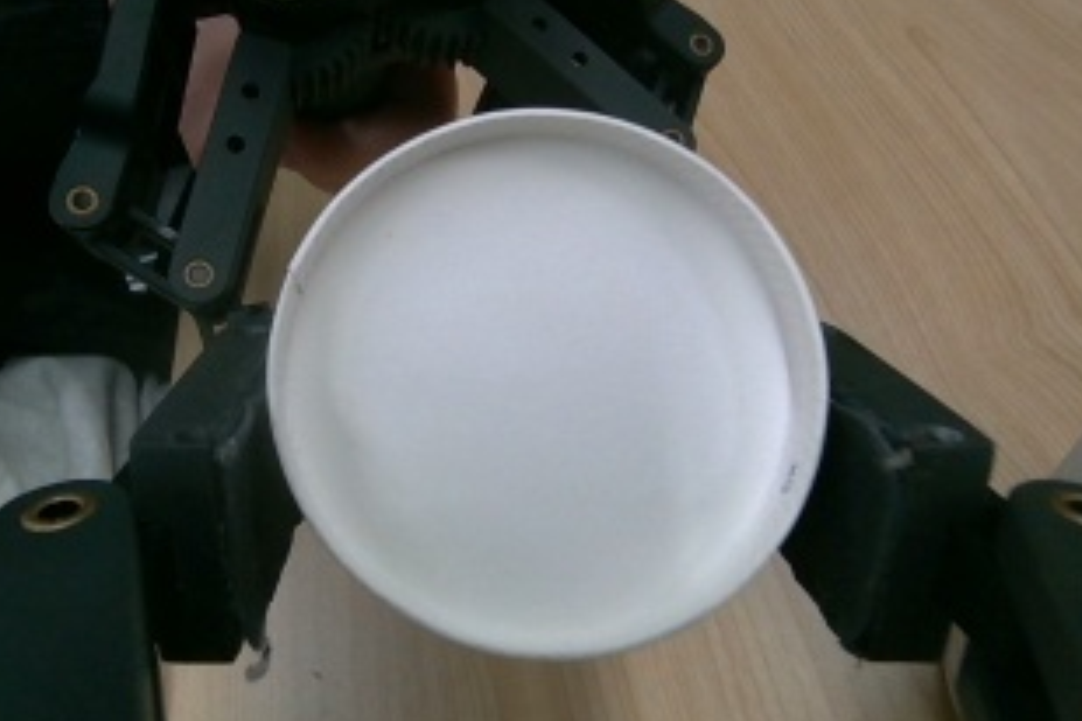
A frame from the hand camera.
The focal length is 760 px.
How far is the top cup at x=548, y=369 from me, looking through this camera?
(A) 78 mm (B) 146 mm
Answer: A
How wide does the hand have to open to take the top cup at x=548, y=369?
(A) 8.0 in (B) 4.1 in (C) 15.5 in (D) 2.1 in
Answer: D
